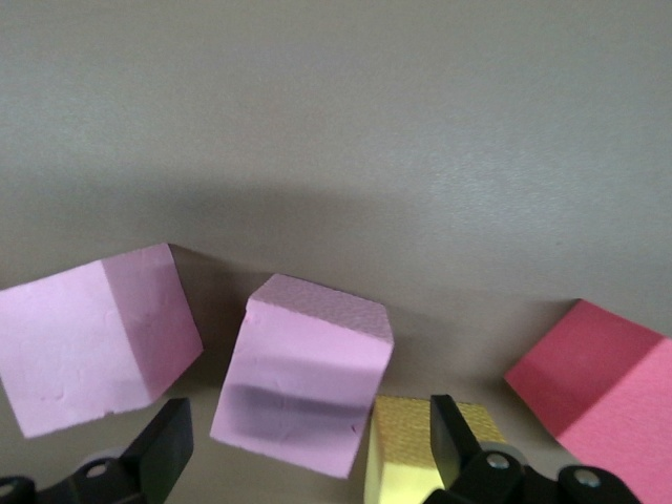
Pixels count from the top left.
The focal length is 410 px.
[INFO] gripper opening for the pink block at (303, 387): 5.9 cm.
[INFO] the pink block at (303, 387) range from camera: 16.0 cm.
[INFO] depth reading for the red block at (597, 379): 16.6 cm.
